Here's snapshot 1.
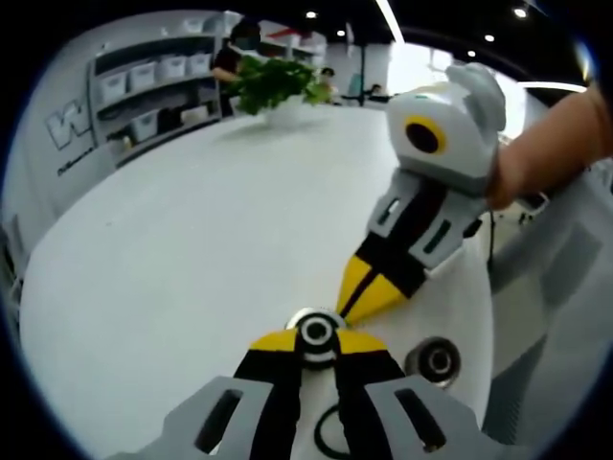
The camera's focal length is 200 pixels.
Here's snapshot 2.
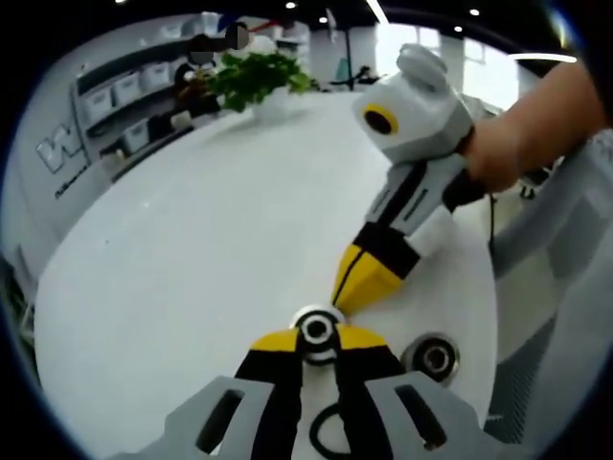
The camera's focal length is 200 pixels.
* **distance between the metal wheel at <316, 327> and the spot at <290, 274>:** 65 millimetres
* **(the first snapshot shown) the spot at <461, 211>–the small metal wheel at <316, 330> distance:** 123 millimetres
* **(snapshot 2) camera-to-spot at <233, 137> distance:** 555 millimetres
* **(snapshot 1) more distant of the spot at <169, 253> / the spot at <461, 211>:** The spot at <169, 253>
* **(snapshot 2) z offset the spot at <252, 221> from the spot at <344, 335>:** 143 millimetres
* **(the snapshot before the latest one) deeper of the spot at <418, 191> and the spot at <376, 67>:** The spot at <376, 67>
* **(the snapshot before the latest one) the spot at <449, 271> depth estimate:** 181 millimetres
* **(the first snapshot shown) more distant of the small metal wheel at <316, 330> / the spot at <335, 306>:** The spot at <335, 306>
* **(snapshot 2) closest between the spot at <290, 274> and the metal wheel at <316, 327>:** The metal wheel at <316, 327>
